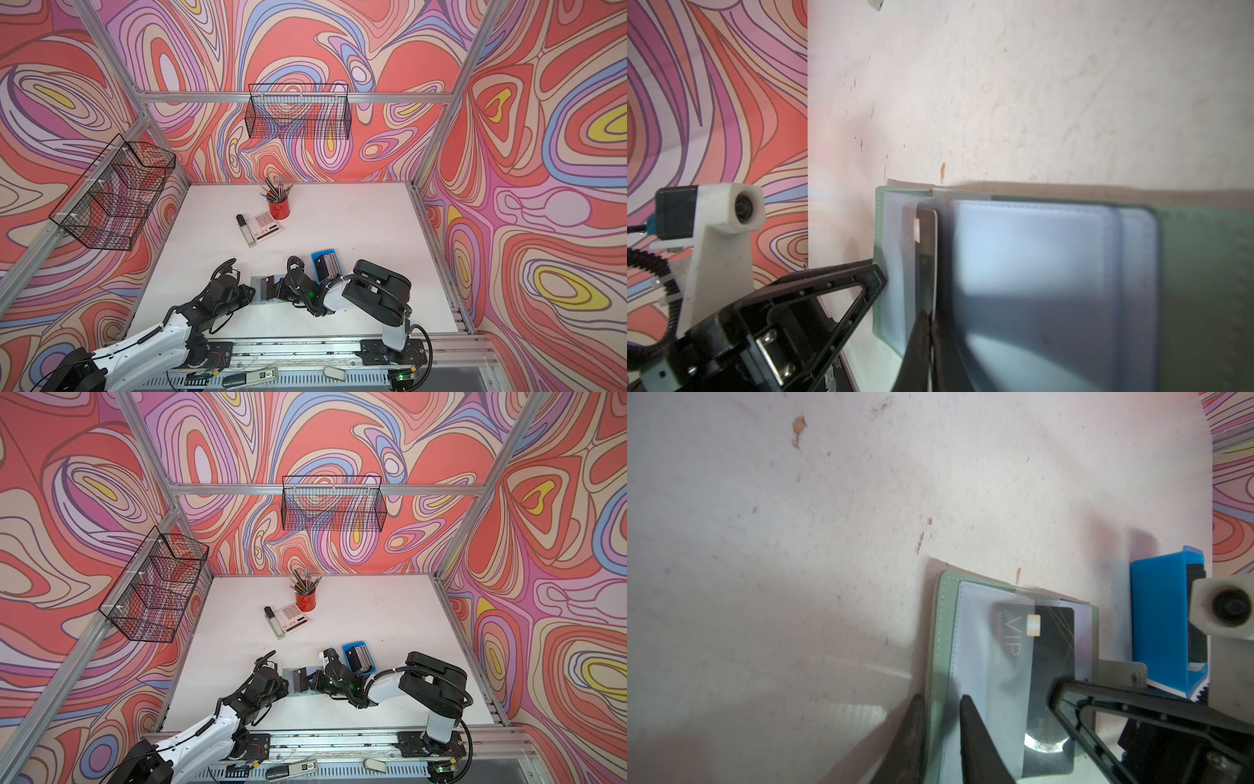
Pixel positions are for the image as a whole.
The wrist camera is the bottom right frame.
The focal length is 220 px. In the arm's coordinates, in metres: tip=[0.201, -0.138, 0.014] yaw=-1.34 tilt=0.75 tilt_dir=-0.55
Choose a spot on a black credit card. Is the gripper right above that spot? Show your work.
Black credit card: pixel (1050, 650)
Where the gripper would land: (940, 711)
Error right in the picture ≈ 0.072 m
Error up in the picture ≈ 0.016 m
Picture right, in the arm's axes = (cos(yaw), sin(yaw)) = (cos(-1.34), sin(-1.34)) = (0.229, -0.973)
Picture up, in the arm's axes = (-sin(yaw), cos(yaw)) = (0.973, 0.229)
Move = error right * picture right + error up * picture up = 0.072 * (0.229, -0.973) + 0.016 * (0.973, 0.229) = (0.032, -0.066) m
Goal = tip + move = (0.201, -0.138) + (0.032, -0.066) = (0.233, -0.204) m
Distance to move = sqrt(0.032^2 + (-0.066)^2) = 0.073 m
Lined up (within 0.02 m)? 0.073 >= 0.02, so no
